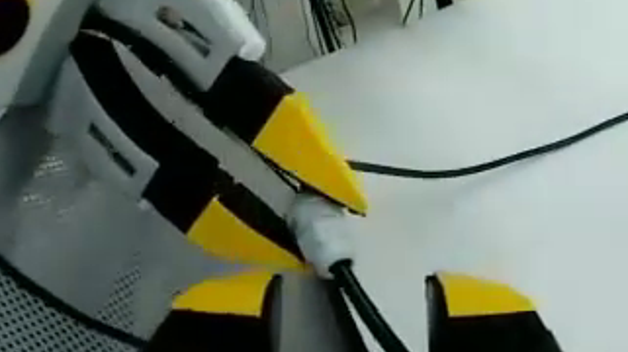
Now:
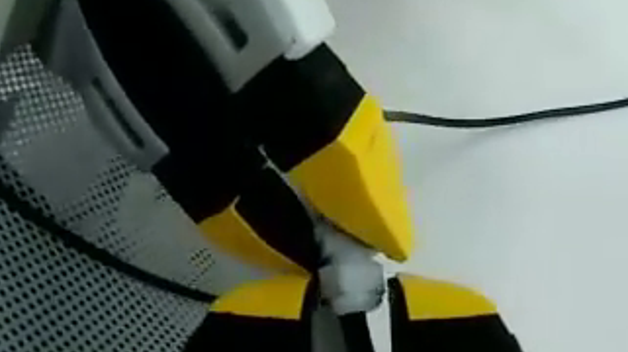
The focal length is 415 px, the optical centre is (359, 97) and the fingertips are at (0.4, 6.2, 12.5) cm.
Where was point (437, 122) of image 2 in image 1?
[418, 174]
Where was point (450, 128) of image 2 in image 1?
[433, 178]
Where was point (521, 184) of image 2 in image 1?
[509, 220]
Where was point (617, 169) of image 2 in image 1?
[600, 189]
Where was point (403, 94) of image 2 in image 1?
[386, 160]
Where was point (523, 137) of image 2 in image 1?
[505, 179]
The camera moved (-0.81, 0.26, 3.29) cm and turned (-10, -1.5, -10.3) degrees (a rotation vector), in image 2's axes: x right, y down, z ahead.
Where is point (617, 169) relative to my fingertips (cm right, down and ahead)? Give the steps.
In image 1: (600, 189)
Lens distortion: too large to triangulate
Depth by eye: about 26.6 cm
Right of the camera: about 19.4 cm
Down from the camera: about 5.4 cm
Offset = (right, down, depth) - fingertips = (19.4, 5.4, 26.6) - (0.4, 6.2, 12.5) = (19.0, -0.8, 14.1) cm
Between the fingers? no
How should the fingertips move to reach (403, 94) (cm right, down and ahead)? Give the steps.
In image 1: (386, 160)
Lens distortion: too large to triangulate
Depth by eye: about 35.9 cm
Right of the camera = (x - centre x) * depth / focal length = (403 - 359) * 35.9 / 415 = 3.8 cm
Down from the camera = (y - centre y) * depth / focal length = (94 - 97) * 35.9 / 415 = -0.3 cm
Offset = (right, down, depth) - fingertips = (3.8, -0.3, 35.9) - (0.4, 6.2, 12.5) = (3.4, -6.5, 23.4) cm
Between the fingers? no
